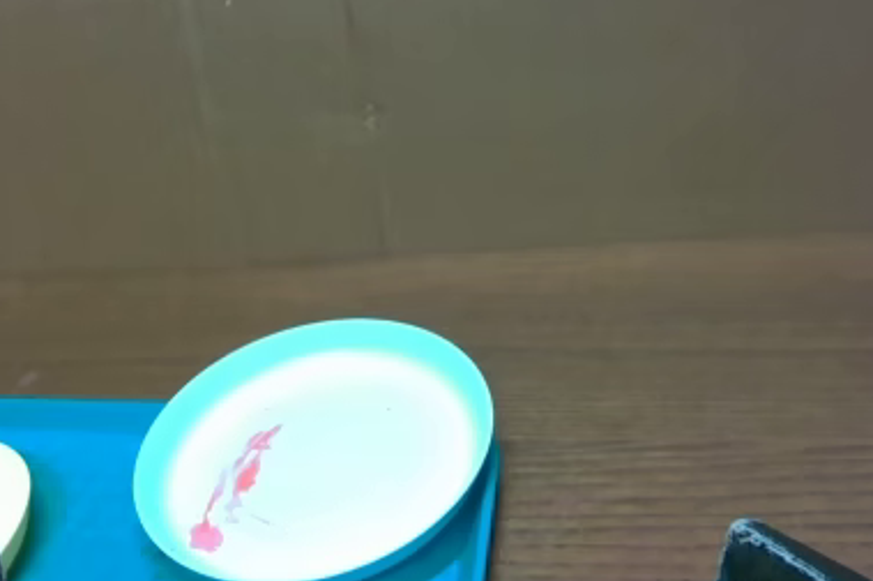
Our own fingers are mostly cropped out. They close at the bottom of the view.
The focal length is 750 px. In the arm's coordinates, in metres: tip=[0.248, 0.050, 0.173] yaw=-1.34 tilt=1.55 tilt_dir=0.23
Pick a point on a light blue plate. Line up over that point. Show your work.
Light blue plate: pixel (342, 443)
Going straight down, the gripper lands: below the picture
Error right in the picture ≈ -0.037 m
Error up in the picture ≈ 0.254 m
Picture right, in the arm's axes = (cos(yaw), sin(yaw)) = (cos(-1.34), sin(-1.34)) = (0.229, -0.973)
Picture up, in the arm's axes = (-sin(yaw), cos(yaw)) = (0.973, 0.229)
Move = error right × picture right + error up × picture up = -0.037 × (0.229, -0.973) + 0.254 × (0.973, 0.229) = (0.239, 0.094) m
Goal = tip + move = (0.248, 0.050) + (0.239, 0.094) = (0.487, 0.144) m
Length of the move = √(0.239² + 0.094²) = 0.257 m
Lined up already (within 0.02 m)? 0.257 ≥ 0.02, so no
